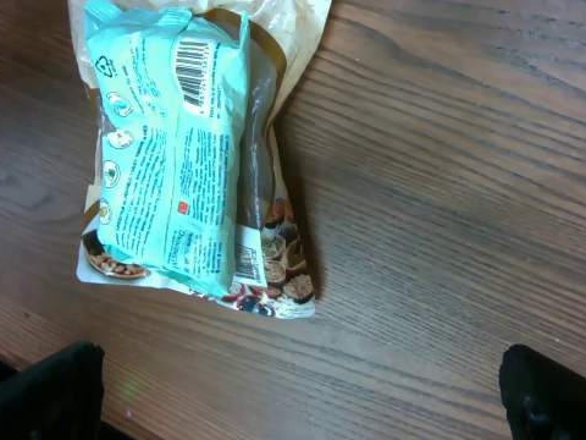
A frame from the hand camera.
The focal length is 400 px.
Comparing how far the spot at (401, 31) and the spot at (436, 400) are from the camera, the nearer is the spot at (401, 31).
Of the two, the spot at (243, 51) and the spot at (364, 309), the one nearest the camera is the spot at (243, 51).
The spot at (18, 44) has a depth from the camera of 25.9 cm.
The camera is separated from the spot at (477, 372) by 21.3 cm.
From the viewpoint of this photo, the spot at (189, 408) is 31.1 cm away.
